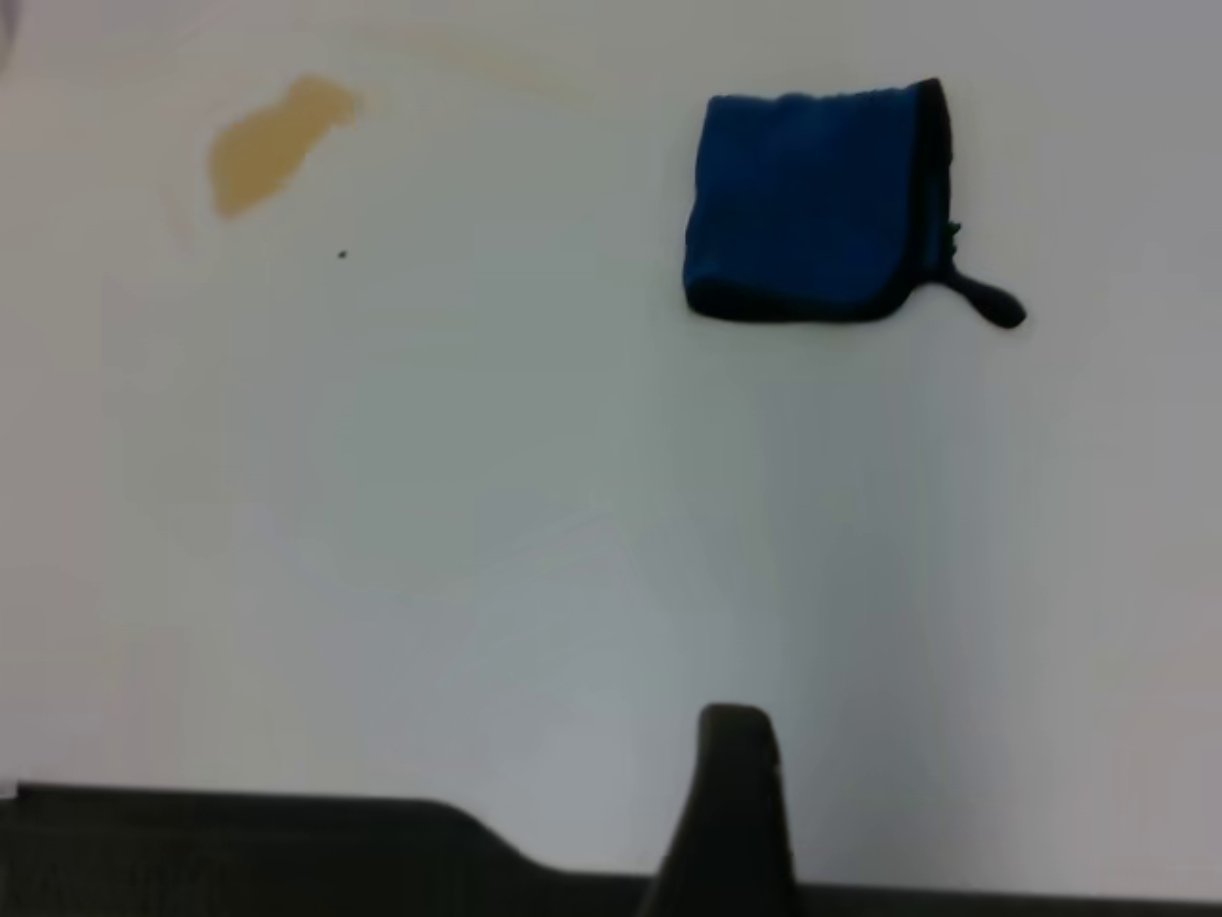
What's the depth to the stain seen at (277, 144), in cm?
58.2 cm
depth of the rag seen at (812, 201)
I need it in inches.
21.3 in
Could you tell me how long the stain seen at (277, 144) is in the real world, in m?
0.084 m
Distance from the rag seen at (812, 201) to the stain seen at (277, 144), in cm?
26.5 cm
